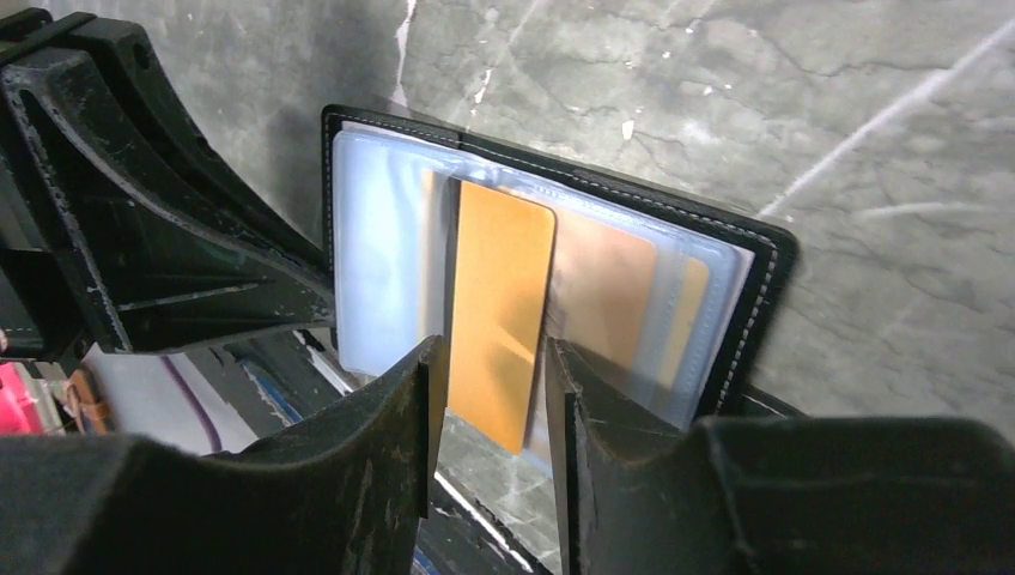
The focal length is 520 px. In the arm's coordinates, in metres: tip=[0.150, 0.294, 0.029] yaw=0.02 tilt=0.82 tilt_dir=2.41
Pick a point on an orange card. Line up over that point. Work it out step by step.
Orange card: at (503, 301)
Going straight down, the gripper lands at: (531, 331)
Error right in the image ≈ -0.010 m
Error up in the image ≈ 0.007 m
Image right, in the arm's axes = (cos(yaw), sin(yaw)) = (cos(0.02), sin(0.02)) = (1.000, 0.020)
Image up, in the arm's axes = (-sin(yaw), cos(yaw)) = (-0.020, 1.000)
Move = error right * image right + error up * image up = -0.010 * (1.000, 0.020) + 0.007 * (-0.020, 1.000) = (-0.010, 0.007) m
Goal = tip + move = (0.150, 0.294) + (-0.010, 0.007) = (0.140, 0.301) m
Length of the move = sqrt((-0.010)^2 + 0.007^2) = 0.012 m
Lined up before the move (within 0.02 m)? 0.012 < 0.02, so yes
